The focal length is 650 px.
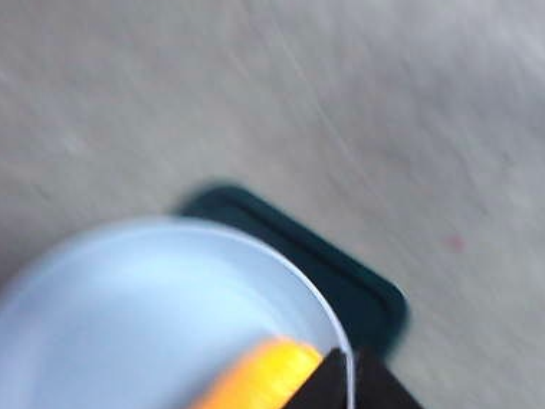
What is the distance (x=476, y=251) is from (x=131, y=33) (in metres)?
0.308

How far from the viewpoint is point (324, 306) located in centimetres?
34.4

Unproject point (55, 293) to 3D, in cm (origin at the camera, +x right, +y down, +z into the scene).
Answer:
(-11.1, 4.6, 35.4)

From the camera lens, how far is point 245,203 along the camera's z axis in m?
0.442

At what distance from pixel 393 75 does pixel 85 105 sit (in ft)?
0.763

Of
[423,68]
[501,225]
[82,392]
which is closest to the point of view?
[82,392]

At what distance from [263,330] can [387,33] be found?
300 millimetres

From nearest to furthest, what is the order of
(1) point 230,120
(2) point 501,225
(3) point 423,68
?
(2) point 501,225 → (1) point 230,120 → (3) point 423,68

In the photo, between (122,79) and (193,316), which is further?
(122,79)

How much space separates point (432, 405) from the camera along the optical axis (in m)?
0.379

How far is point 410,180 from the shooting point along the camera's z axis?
46.4 centimetres

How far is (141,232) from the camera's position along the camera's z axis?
0.361m

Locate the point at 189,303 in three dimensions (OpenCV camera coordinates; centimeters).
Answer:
(-4.5, 5.3, 36.2)

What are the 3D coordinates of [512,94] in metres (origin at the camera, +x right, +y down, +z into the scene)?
(0.195, -0.090, 0.515)

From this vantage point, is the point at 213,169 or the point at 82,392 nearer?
the point at 82,392

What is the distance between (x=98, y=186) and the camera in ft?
1.469

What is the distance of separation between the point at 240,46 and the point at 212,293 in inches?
9.27

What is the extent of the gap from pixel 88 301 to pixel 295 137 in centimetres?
19.4

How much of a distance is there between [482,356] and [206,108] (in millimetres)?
260

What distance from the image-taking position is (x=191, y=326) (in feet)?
1.174

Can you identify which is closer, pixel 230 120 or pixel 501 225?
pixel 501 225

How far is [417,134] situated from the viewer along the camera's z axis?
488mm

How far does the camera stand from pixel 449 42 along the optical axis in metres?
0.542
